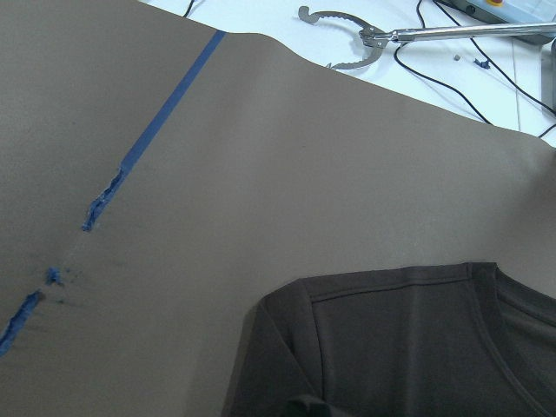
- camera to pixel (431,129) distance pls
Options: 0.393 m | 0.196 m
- 0.393 m
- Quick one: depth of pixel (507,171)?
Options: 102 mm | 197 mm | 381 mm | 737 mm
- 381 mm
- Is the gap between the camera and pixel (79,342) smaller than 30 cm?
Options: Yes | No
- Yes
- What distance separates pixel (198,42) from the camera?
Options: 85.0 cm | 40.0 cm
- 40.0 cm
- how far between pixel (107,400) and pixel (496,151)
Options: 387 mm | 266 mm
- 387 mm
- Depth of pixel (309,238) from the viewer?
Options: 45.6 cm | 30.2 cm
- 30.2 cm
